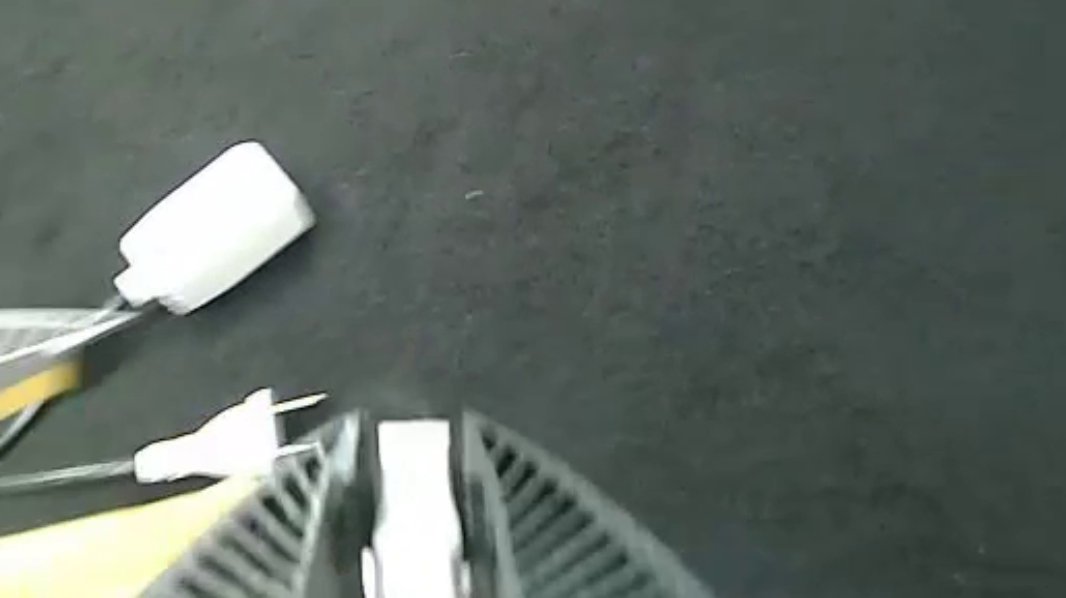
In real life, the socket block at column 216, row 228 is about 6.4 centimeters long.
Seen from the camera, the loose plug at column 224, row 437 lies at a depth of 26.8 centimeters.
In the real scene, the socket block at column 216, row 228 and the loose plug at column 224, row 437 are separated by 6.5 centimeters, point to point.
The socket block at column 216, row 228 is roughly 3.7 centimeters across.
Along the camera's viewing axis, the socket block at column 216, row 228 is 28.9 centimeters out.
